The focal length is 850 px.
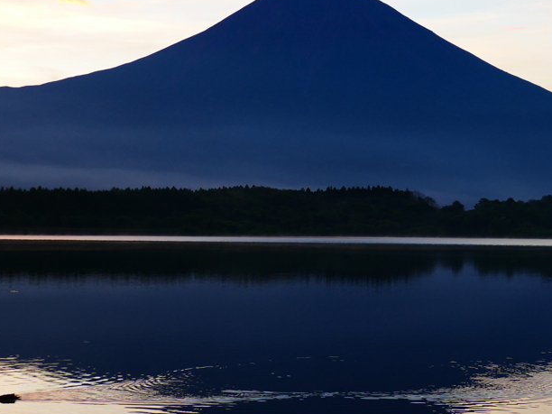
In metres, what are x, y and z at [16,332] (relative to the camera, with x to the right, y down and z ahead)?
(-10.60, 5.15, 35.46)

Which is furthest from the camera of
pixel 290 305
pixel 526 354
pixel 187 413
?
pixel 290 305

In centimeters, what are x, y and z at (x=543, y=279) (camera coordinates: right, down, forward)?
(2094, 565, 6558)

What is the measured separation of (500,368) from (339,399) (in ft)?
23.2

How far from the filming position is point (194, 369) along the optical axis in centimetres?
2663

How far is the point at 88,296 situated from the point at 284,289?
496 inches

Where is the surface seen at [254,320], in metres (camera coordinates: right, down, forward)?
(-0.97, 5.22, 39.12)

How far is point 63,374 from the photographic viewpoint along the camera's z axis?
2574cm

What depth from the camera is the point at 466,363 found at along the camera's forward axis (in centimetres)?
2789

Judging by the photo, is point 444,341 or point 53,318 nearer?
point 444,341

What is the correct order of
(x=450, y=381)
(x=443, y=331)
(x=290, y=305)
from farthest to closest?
(x=290, y=305), (x=443, y=331), (x=450, y=381)

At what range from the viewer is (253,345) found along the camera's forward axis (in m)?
31.5

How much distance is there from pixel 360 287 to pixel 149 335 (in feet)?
83.5

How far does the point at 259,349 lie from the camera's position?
3063 cm

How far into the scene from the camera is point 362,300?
48420mm

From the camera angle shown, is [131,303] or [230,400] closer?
[230,400]

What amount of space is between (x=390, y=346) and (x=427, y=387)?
24.7 feet

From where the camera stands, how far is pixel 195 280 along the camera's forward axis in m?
61.5

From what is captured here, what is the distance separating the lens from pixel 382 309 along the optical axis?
4397 cm

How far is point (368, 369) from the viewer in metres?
26.7

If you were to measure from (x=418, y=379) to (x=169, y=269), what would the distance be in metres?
50.9

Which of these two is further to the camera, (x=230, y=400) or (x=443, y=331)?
(x=443, y=331)

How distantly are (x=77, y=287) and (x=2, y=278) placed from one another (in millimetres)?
9826
